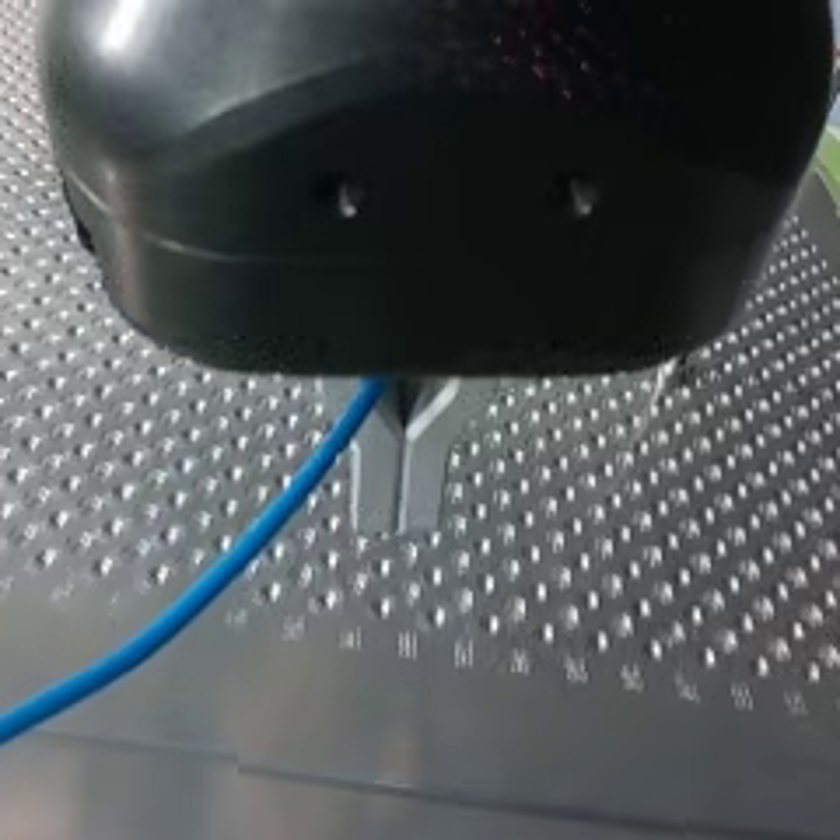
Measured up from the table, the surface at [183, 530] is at 0.0 cm.
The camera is 27.5 cm above the table.
